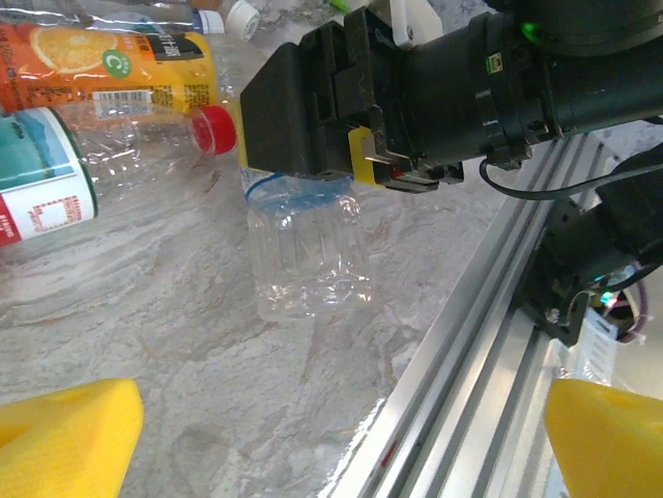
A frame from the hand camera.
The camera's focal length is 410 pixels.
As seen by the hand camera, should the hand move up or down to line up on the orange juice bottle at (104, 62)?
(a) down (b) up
(b)
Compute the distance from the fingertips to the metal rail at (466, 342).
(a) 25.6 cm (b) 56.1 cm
(a)
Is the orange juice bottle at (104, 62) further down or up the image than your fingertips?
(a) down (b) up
(b)
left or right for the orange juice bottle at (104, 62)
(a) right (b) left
(b)
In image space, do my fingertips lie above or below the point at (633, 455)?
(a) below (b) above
(b)
